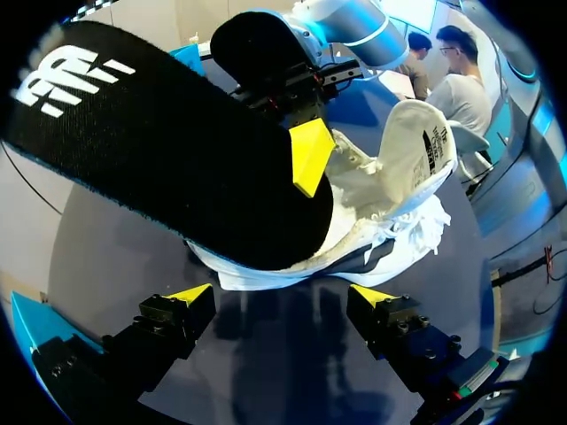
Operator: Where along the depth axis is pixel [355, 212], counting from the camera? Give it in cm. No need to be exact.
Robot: About 19 cm
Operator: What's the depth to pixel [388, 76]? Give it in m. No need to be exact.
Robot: About 0.92 m
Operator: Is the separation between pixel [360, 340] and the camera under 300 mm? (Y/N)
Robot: Y
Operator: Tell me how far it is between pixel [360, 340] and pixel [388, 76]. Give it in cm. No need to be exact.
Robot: About 156 cm
